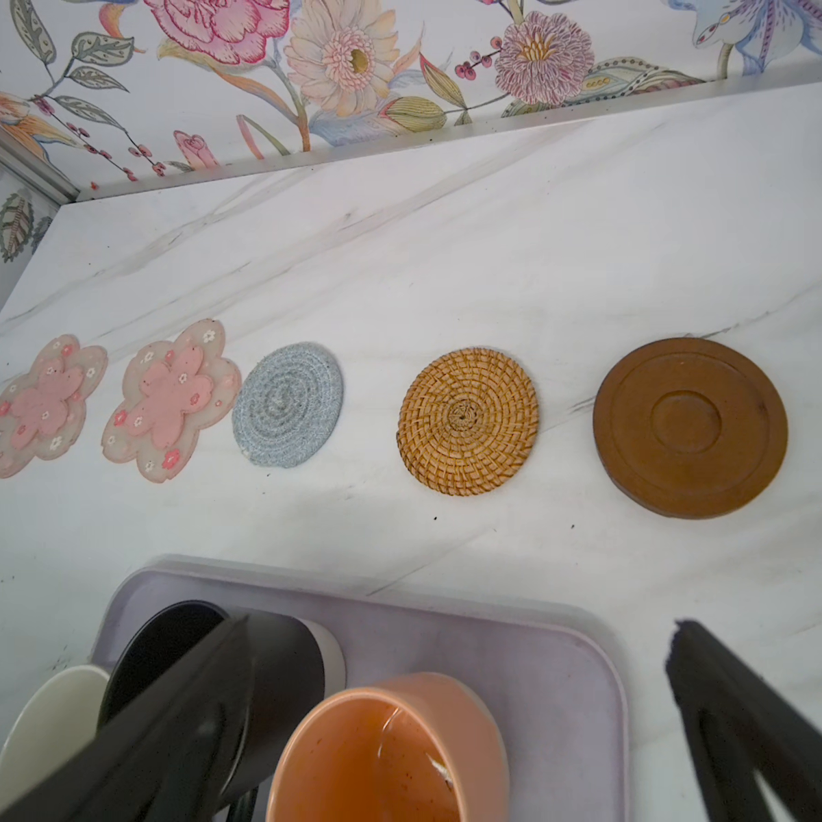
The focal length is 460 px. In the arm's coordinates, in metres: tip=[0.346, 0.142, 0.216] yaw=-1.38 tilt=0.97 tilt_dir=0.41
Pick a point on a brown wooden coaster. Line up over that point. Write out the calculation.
Brown wooden coaster: pixel (691, 427)
Where the gripper would land: (563, 652)
Offset right in the image ≈ 0.090 m
Offset up in the image ≈ 0.117 m
Image right, in the arm's axes = (cos(yaw), sin(yaw)) = (cos(-1.38), sin(-1.38)) = (0.190, -0.982)
Image up, in the arm's axes = (-sin(yaw), cos(yaw)) = (0.982, 0.190)
Move = offset right × image right + offset up × image up = 0.090 × (0.190, -0.982) + 0.117 × (0.982, 0.190) = (0.132, -0.066) m
Target = tip + move = (0.346, 0.142) + (0.132, -0.066) = (0.478, 0.076) m
Length of the move = √(0.132² + (-0.066)²) = 0.148 m
Lined up to begin with (within 0.02 m)? 0.148 ≥ 0.02, so no
